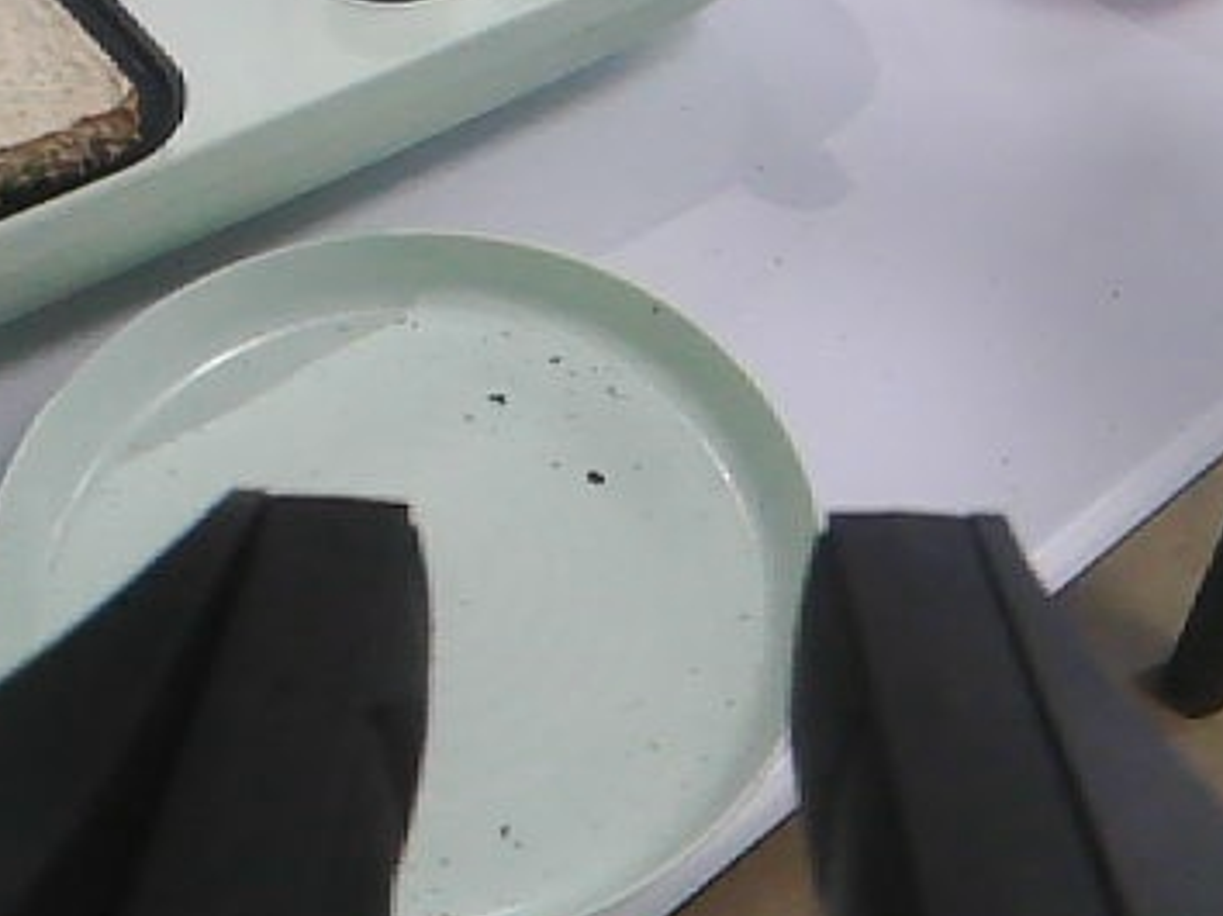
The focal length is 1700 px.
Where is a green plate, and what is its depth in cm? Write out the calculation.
Pixel: (606, 492)
Endpoints: (111, 340), (755, 781)
Span in pixels = √((755 - 111)² + (781 - 340)²) = 781 px
Actual span ≈ 18.2 cm
Distance = focal length · actual span / span in pixels = 1700 · 18.2 / 781 = 39.6 cm
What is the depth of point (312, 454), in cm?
41.1
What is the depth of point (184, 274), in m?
0.450
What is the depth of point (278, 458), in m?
0.410
